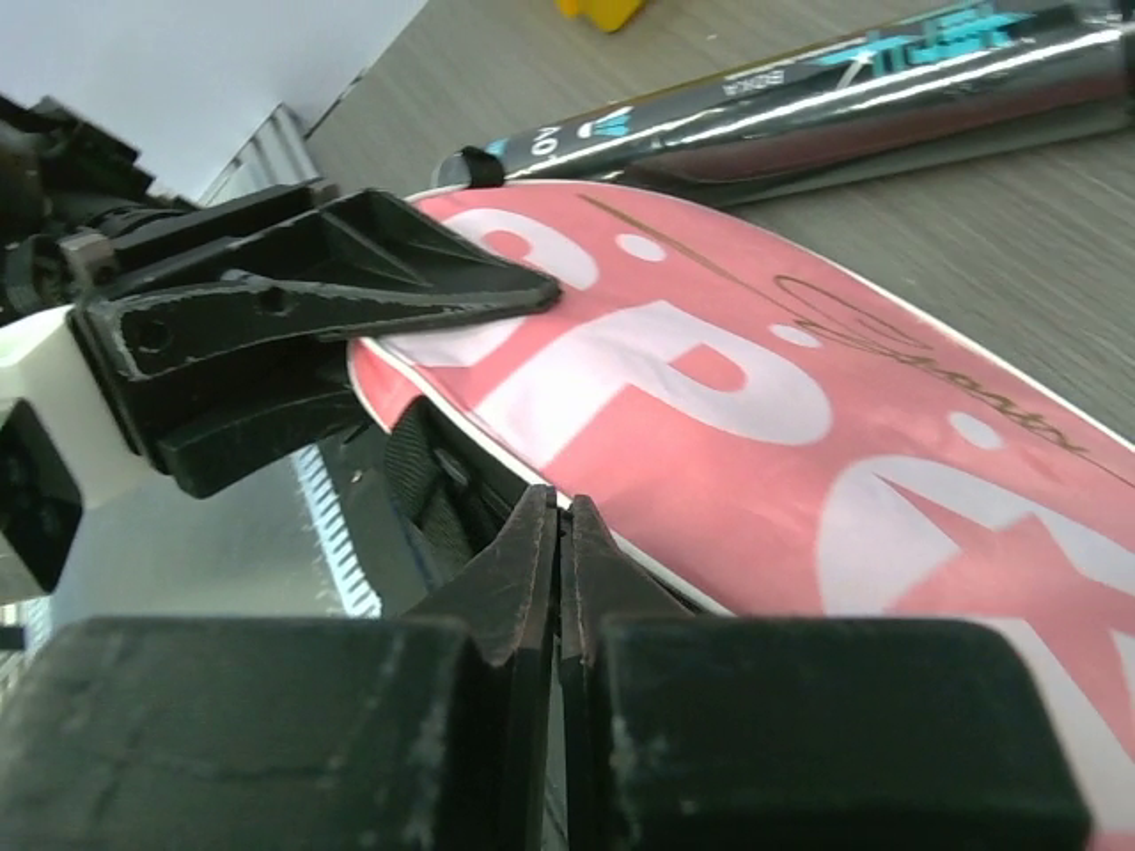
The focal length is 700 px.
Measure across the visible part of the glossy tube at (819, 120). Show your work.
True span ≈ 6.3 cm
Edges: (805, 50), (832, 184)
Span in the image = √((832 − 805)² + (184 − 50)²) = 137 px
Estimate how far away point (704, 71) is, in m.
0.430
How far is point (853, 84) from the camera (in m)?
0.304
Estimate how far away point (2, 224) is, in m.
0.217
